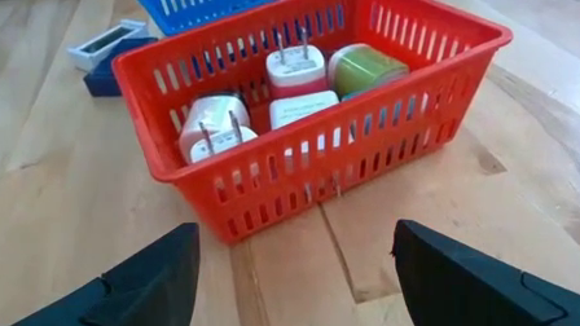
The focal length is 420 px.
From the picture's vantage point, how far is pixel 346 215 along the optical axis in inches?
7.47

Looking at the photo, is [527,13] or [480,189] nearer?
[480,189]

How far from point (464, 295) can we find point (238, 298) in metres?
0.107

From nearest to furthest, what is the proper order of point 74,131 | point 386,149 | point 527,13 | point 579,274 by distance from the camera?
point 579,274 < point 386,149 < point 74,131 < point 527,13

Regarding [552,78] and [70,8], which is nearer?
[552,78]

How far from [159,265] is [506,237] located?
0.146 metres

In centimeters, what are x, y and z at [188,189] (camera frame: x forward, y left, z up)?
(14.8, 3.6, -0.9)

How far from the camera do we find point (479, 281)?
0.073m

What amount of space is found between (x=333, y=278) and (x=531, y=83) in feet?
0.561

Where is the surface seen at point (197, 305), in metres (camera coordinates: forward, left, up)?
(0.166, 0.038, -0.058)

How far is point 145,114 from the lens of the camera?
0.186m

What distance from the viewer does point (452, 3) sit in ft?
1.111

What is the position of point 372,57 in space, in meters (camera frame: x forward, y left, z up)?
(0.228, -0.043, 0.056)

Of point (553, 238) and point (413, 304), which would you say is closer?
point (413, 304)

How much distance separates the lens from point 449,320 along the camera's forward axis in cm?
8.2

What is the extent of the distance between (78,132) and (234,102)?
0.129 meters

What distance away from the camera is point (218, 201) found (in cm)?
15.8

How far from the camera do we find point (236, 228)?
176 millimetres

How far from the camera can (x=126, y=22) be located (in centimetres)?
36.8

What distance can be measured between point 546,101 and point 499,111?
2.6 centimetres

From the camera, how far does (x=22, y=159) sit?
259 millimetres

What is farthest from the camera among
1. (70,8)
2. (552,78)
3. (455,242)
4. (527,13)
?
(70,8)

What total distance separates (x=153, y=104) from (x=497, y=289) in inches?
7.83
